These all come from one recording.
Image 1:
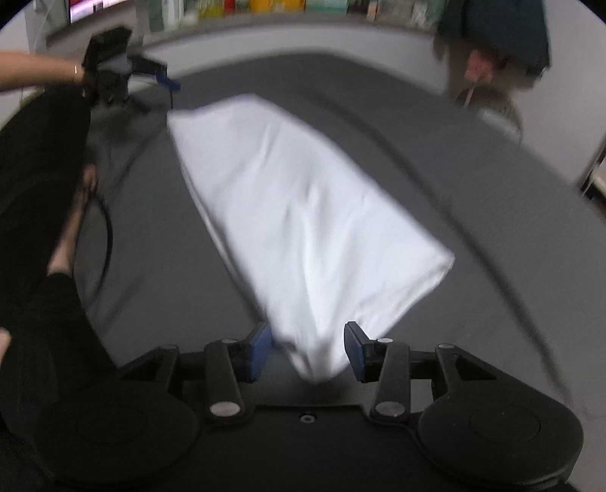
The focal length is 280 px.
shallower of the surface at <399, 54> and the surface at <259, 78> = surface at <259, 78>
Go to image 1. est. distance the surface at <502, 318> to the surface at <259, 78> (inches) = 26.0
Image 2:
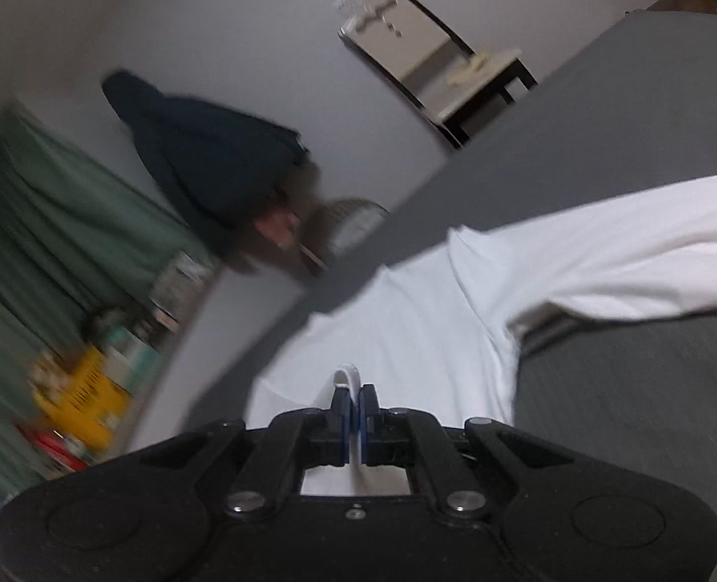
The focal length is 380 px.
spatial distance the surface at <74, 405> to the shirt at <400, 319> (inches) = 50.7
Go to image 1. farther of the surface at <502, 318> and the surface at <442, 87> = surface at <442, 87>
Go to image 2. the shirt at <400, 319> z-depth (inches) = 16.4
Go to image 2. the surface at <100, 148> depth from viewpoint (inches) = 53.3
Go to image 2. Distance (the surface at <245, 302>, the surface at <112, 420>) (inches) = 29.9
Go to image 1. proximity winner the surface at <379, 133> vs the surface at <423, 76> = surface at <379, 133>
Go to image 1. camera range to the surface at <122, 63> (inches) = 12.1
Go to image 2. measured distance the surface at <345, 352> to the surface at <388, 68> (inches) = 58.7
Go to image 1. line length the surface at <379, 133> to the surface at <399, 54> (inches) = 41.8
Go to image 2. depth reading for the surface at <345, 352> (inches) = 18.4
